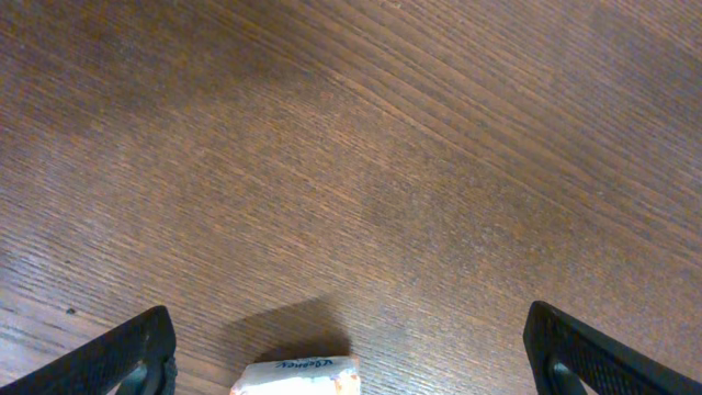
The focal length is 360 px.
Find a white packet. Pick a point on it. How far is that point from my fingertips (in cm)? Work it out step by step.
Where the fingertips would meet: at (348, 324), depth ≈ 9.5 cm
White packet: at (310, 376), depth ≈ 14.8 cm
Ahead = object depth - fingertip depth = 14.8 - 9.5 = 5.3 cm
Right of the fingertips ≈ -1.6 cm
Down from the fingertips ≈ 4.1 cm
Straight-line distance = √(ahead² + right² + down²) = √(5.3² + (-1.6)² + 4.1²) = 6.9 cm
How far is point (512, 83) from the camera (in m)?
0.18
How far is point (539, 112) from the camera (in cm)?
18.2
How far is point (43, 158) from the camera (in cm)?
15.2
